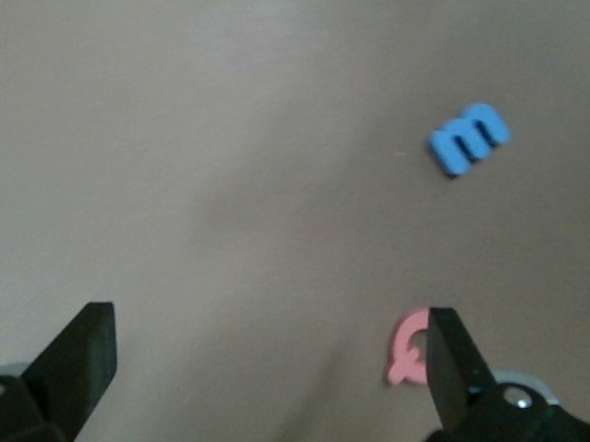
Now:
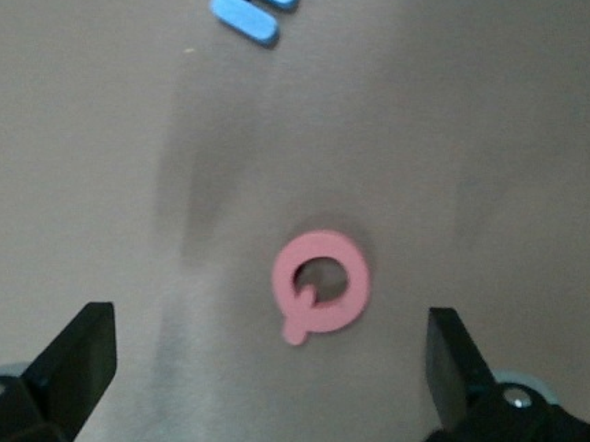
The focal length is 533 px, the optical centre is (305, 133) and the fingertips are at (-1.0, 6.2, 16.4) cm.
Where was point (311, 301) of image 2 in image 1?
[415, 357]
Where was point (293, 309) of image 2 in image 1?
[404, 359]
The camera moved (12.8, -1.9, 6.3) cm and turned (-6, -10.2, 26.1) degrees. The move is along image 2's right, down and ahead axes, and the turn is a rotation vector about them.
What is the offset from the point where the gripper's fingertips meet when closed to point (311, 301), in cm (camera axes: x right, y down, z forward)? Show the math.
In image 1: (415, 357)
Lens distortion: small
Without the rotation = (415, 357) rotated by (6, 10.2, -26.1) degrees = (591, 214)
Shift in x = 591 - 311 = 280 px
Pixels from centre = 591 - 305 = 286 px
Depth = (focal length · move right - pixels from centre · move ahead) / shift = (533 · 12.8 - 286 · 6.3) / 280 = (6822.4 - 1801.8) / 280 = 5020.6 / 280 = 17.9 cm
Right of the camera = (x - centre x) · depth / focal length = (311 - 305) · 17.9 / 533 = 0.2 cm
Down from the camera = (y - centre y) · depth / focal length = (301 - 133) · 17.9 / 533 = 5.6 cm
Offset = (right, down, depth) - fingertips = (0.2, 5.6, 17.9) - (-1.0, 6.2, 16.4) = (1.2, -0.6, 1.5) cm
Would closing now pinch that exact spot? no
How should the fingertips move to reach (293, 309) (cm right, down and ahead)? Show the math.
In image 1: (404, 359)
Lens distortion: small
Without the rotation = (404, 359) rotated by (6, 10.2, -26.1) degrees = (580, 221)
Shift in x = 580 - 293 = 287 px
Pixels from centre = 580 - 305 = 275 px
Depth = (focal length · move right - pixels from centre · move ahead) / shift = (533 · 12.8 - 275 · 6.3) / 287 = (6822.4 - 1732.5) / 287 = 5089.9 / 287 = 17.7 cm
Right of the camera = (x - centre x) · depth / focal length = (293 - 305) · 17.7 / 533 = -0.4 cm
Down from the camera = (y - centre y) · depth / focal length = (309 - 133) · 17.7 / 533 = 5.8 cm
Offset = (right, down, depth) - fingertips = (-0.4, 5.8, 17.7) - (-1.0, 6.2, 16.4) = (0.6, -0.4, 1.3) cm
Would closing now pinch that exact spot? maybe
